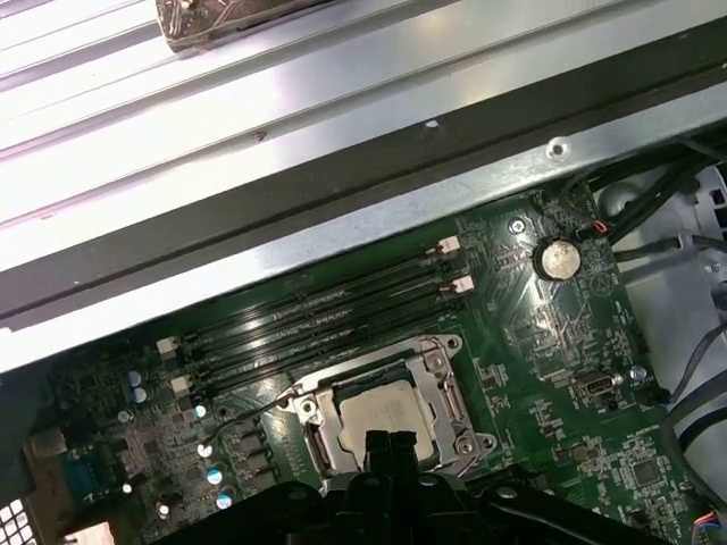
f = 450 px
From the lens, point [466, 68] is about 260 mm away.
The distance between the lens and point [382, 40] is 260 mm.
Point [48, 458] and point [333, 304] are 158 mm apart.
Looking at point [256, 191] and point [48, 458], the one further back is point [48, 458].
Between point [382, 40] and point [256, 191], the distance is 214 mm.
